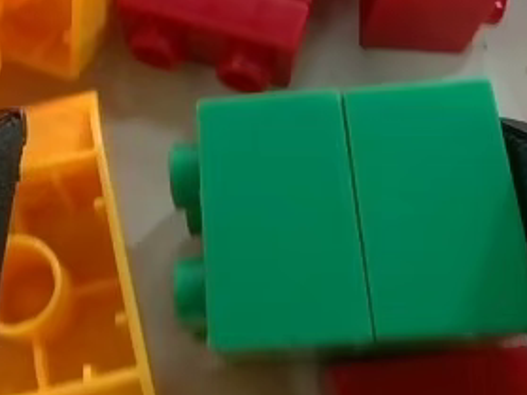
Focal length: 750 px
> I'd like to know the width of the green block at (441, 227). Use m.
I'd say 0.019 m.
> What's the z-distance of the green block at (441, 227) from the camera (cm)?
The green block at (441, 227) sits about 8.9 cm away.
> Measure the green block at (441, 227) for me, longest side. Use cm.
I make the green block at (441, 227) about 3.2 cm.
